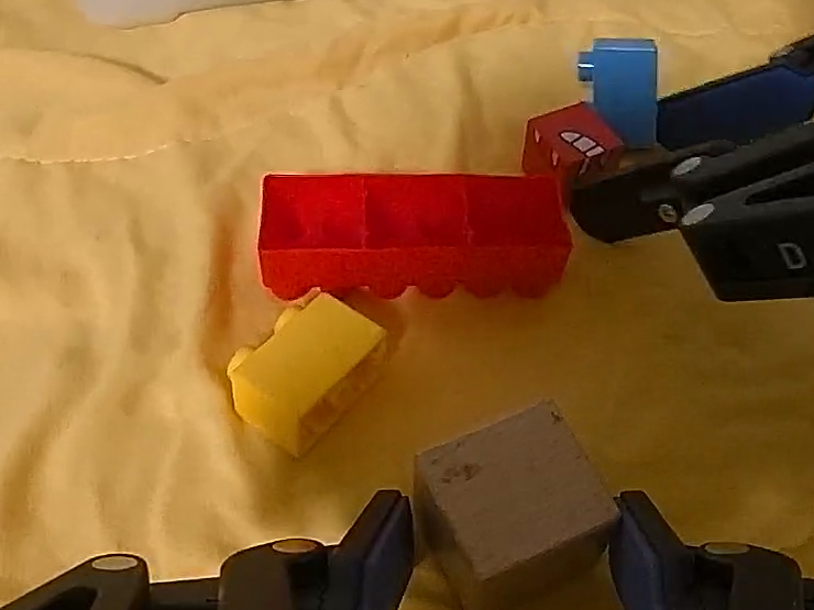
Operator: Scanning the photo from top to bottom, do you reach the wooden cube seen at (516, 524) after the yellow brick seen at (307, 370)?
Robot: Yes.
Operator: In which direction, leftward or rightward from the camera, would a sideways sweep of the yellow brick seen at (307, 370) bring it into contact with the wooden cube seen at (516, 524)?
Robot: Rightward.
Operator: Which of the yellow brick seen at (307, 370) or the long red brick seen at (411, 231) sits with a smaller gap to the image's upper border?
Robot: The long red brick.
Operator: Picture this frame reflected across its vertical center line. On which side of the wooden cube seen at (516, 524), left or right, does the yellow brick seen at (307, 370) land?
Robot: Right.
